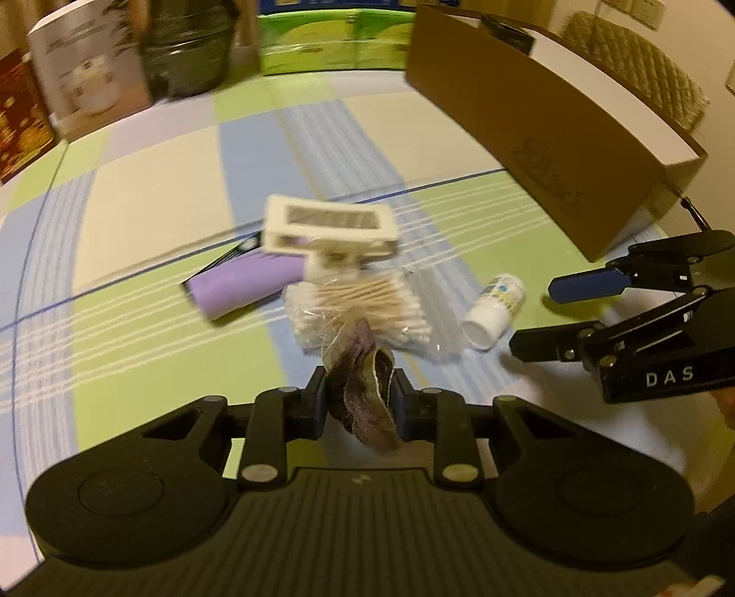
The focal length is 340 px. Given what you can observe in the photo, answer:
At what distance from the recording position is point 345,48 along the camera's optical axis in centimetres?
36.8

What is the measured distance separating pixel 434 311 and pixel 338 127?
0.701ft

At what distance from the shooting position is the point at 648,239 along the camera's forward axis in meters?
0.28

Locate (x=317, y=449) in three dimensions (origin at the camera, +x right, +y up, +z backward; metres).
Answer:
(-0.023, -0.080, -0.161)

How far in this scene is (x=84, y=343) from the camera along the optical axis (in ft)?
0.57

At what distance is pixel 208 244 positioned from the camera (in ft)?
0.73

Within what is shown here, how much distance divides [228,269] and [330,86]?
302 mm

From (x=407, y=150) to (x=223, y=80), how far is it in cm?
27.6

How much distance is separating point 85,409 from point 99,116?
36.2cm

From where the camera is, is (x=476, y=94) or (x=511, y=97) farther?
(x=476, y=94)

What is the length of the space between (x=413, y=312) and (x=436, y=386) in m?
0.05

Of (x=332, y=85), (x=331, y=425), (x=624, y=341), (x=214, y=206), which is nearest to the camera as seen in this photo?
(x=624, y=341)

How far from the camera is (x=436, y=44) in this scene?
0.31 metres

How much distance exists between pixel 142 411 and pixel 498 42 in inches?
15.61

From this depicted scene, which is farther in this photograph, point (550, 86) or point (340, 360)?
point (550, 86)

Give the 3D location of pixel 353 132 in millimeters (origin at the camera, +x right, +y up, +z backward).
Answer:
(-8, 158, -310)

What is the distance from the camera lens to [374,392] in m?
0.13

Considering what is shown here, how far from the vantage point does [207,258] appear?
0.22 metres

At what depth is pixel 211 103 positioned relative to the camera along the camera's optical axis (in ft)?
1.09

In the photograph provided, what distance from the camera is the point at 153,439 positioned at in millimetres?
64

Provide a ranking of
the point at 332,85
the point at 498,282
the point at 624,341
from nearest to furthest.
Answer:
1. the point at 624,341
2. the point at 498,282
3. the point at 332,85

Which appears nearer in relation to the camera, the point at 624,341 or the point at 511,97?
the point at 624,341

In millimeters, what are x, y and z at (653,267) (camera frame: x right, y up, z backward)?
(167, 15, -143)
